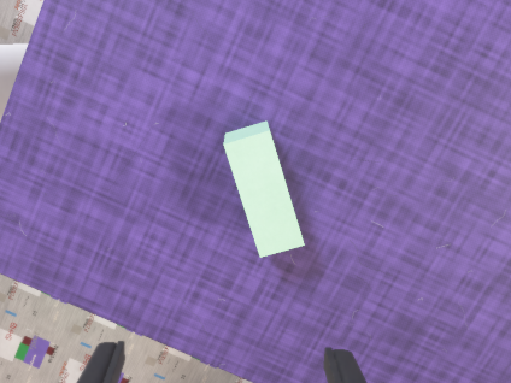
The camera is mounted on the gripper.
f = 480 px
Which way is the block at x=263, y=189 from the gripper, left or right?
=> Going by the photo, right.
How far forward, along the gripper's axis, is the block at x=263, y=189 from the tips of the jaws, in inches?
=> 6 inches forward.
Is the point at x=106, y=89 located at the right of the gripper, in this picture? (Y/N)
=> N
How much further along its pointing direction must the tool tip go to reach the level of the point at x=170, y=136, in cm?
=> Roughly 18 centimetres ahead of the tips.
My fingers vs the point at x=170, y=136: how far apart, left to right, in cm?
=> It comes to 4 centimetres to the left.
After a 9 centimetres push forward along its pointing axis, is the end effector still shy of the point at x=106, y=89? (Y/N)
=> Y
